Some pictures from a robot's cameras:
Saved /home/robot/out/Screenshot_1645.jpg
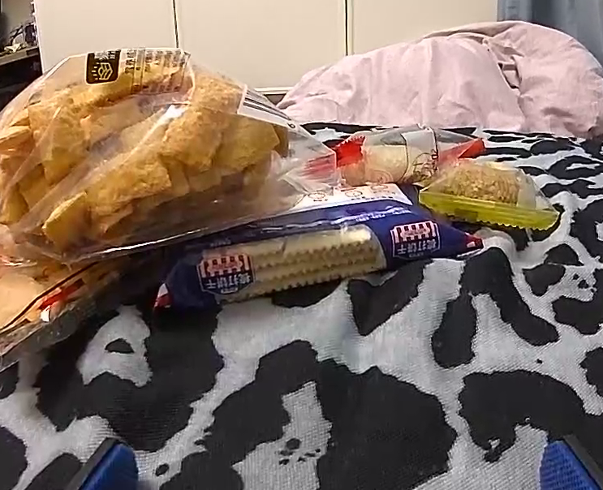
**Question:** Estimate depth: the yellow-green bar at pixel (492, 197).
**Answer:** approx. 195 mm

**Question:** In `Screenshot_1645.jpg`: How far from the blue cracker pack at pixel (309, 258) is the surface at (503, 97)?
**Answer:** approx. 710 mm

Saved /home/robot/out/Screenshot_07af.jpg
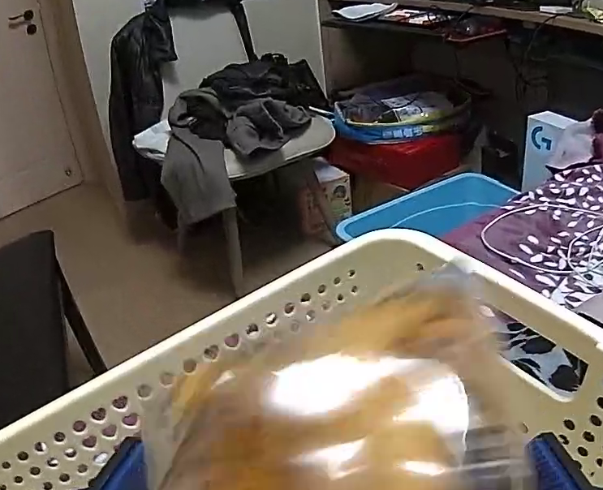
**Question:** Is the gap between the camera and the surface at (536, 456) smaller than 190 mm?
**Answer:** yes

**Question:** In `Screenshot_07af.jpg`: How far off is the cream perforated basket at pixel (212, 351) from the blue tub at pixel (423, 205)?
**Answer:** approx. 1147 mm

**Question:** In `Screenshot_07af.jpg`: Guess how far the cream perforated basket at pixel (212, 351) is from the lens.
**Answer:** approx. 224 mm

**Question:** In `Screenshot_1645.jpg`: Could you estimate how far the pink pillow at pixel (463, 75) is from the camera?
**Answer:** approx. 764 mm

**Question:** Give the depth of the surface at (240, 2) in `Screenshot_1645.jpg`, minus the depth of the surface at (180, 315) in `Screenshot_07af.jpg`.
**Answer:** -320 mm

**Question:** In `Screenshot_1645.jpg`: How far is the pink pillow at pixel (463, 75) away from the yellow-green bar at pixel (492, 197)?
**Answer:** approx. 654 mm

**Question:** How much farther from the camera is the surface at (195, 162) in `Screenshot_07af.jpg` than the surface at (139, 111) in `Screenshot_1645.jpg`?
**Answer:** 1114 mm

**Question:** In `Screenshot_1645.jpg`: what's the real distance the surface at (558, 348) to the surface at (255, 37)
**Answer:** approx. 1247 mm

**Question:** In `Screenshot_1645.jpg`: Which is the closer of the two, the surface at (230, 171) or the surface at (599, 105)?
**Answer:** the surface at (230, 171)

